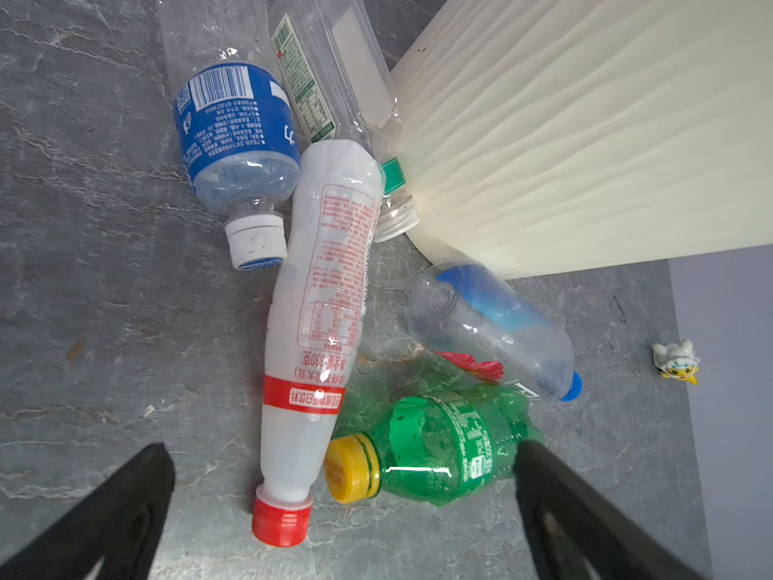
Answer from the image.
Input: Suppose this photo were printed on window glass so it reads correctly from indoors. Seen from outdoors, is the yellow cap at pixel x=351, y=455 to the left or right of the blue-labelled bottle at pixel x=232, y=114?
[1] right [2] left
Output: 2
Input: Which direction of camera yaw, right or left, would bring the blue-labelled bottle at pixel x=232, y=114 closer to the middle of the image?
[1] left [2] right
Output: 1
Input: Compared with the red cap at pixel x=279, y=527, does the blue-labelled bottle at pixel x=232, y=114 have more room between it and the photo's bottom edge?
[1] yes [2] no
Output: 1
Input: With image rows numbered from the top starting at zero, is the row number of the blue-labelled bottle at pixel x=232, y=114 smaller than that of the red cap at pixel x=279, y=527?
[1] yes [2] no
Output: 1
